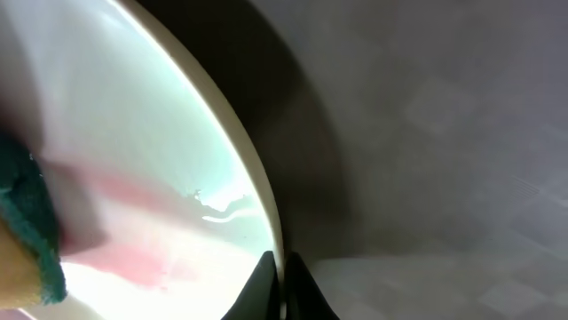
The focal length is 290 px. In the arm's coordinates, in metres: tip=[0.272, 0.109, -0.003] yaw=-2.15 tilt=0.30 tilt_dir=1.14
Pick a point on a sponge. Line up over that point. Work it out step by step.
Sponge: pixel (32, 279)
Where the gripper would land: (288, 245)
Error right in the image ≈ -0.110 m
Error up in the image ≈ -0.030 m
Image right, in the arm's axes = (cos(yaw), sin(yaw)) = (cos(-2.15), sin(-2.15)) = (-0.547, -0.837)
Image up, in the arm's axes = (-sin(yaw), cos(yaw)) = (0.837, -0.547)
Move = error right × image right + error up × image up = -0.110 × (-0.547, -0.837) + (-0.030) × (0.837, -0.547) = (0.035, 0.108) m
Target = tip + move = (0.272, 0.109) + (0.035, 0.108) = (0.307, 0.217) m
Distance to move = √(0.035² + 0.108²) = 0.114 m
Lined up before the move (within 0.02 m)? 0.114 ≥ 0.02, so no
